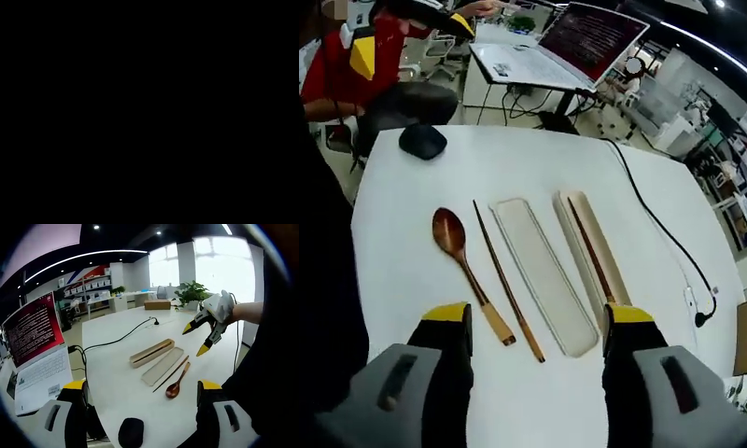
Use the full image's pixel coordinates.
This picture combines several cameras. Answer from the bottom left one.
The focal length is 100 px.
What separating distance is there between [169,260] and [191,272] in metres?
1.15

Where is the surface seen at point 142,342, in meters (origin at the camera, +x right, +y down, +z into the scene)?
(-0.027, 0.027, 0.516)

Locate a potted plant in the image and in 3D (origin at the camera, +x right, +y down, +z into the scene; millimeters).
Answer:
(190, 294), at (495, -489, 982)

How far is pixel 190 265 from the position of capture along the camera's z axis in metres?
2.16

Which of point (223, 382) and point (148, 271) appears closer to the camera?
point (223, 382)

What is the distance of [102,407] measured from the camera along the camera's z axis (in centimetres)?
23.2

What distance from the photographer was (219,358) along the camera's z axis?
0.35m

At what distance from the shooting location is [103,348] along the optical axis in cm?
50.2

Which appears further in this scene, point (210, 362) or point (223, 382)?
point (210, 362)

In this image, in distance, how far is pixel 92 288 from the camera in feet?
12.63

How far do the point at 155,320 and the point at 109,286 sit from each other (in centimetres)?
471.8

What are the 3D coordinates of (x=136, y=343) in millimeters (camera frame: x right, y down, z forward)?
(-58, 32, 515)

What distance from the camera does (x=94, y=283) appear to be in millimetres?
3818

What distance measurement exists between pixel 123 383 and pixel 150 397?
0.11m

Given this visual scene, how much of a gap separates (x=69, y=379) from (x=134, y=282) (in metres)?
5.72

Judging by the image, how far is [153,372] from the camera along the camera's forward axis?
0.35 m

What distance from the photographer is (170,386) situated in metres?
0.27

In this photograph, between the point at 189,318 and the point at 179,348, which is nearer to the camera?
the point at 179,348
